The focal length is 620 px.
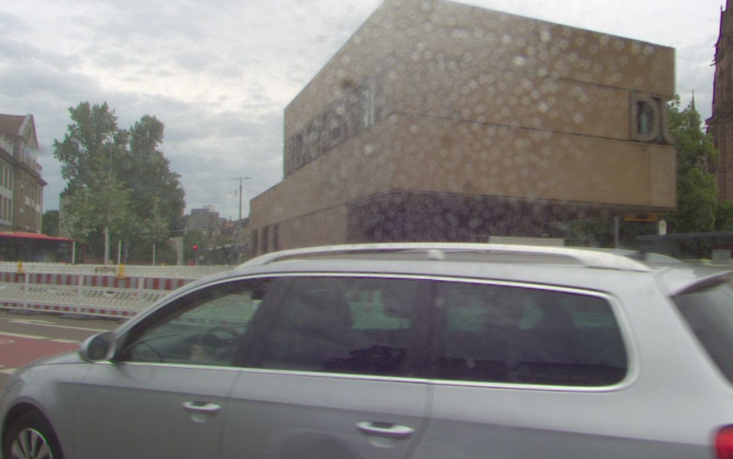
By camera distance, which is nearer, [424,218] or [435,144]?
[435,144]

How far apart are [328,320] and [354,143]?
1557 centimetres

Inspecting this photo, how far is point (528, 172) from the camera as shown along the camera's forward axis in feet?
52.8

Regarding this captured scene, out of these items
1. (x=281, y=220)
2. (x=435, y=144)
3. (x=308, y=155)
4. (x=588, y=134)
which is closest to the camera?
(x=435, y=144)

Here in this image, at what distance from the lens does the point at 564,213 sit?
19.2 metres

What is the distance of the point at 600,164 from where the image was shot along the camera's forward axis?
1692cm

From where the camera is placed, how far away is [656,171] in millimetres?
17605

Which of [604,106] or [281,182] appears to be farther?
[281,182]

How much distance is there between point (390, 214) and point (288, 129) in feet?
30.7

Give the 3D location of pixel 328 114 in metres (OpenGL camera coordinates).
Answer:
(-1.25, 3.67, -20.95)

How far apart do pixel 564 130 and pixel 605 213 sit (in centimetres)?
365

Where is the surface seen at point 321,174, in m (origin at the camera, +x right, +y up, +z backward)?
(-1.51, 1.77, -21.31)

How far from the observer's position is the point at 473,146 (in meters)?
15.6

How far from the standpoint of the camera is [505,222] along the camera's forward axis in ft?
67.0

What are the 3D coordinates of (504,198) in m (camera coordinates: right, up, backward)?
(3.59, 0.78, -15.92)

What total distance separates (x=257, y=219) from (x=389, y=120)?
19520 millimetres

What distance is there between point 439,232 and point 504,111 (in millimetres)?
4572

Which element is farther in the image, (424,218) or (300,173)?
(300,173)

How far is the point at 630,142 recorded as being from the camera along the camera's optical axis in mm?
17291

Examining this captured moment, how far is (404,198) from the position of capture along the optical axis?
1587 centimetres

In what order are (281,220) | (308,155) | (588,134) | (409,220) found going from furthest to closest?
(281,220), (308,155), (409,220), (588,134)

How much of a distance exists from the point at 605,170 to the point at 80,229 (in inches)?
1261

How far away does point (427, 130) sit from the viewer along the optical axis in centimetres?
1523
